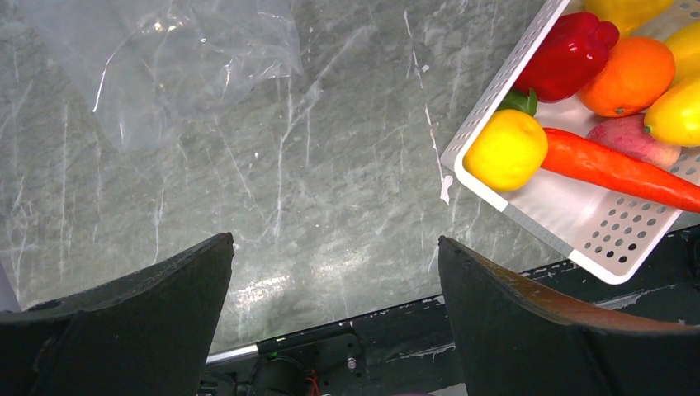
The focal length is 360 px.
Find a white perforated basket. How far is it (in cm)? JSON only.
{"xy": [603, 227], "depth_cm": 38.9}
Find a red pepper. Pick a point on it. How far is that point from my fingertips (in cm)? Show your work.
Where the fingertips would meet: pixel (334, 242), depth: about 14.9 cm
Red pepper: pixel (569, 58), depth: about 31.1 cm
Ahead = object depth - fingertip depth = 31.1 - 14.9 = 16.2 cm
Right of the fingertips: about 20.1 cm
Down from the fingertips: about -14.3 cm
Total distance = sqrt(ahead^2 + right^2 + down^2) = sqrt(16.2^2 + 20.1^2 + (-14.3)^2) = 29.5 cm
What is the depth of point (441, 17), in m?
0.376
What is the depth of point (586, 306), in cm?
8.0
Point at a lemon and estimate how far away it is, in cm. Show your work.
Position in the image: (506, 153)
Edge pixels: (481, 132), (536, 169)
Span in pixels = sqrt((536 - 481)^2 + (169 - 132)^2) = 66 px
True span: about 6.0 cm
Distance from the camera = focal length * true span / span in pixels = 360 * 6.0 / 66 = 32.7 cm
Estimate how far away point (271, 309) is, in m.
0.416
